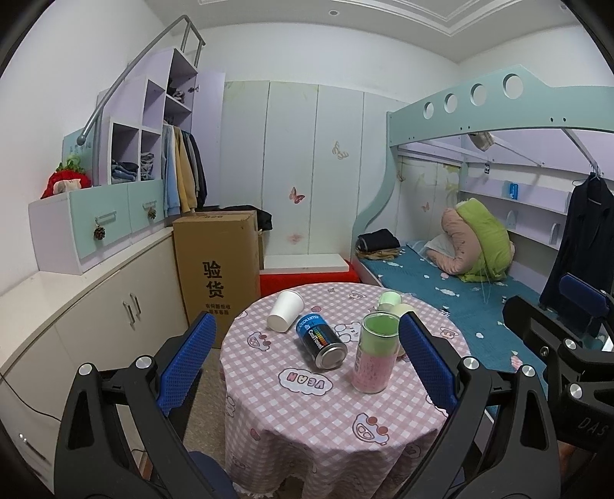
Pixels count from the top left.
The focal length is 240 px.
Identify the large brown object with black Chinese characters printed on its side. It is a cardboard box.
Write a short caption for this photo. Robot gripper facing a table in a bedroom
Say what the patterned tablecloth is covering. The round table
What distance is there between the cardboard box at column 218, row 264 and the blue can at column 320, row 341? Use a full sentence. The distance of the cardboard box at column 218, row 264 from the blue can at column 320, row 341 is about 93.4 centimeters.
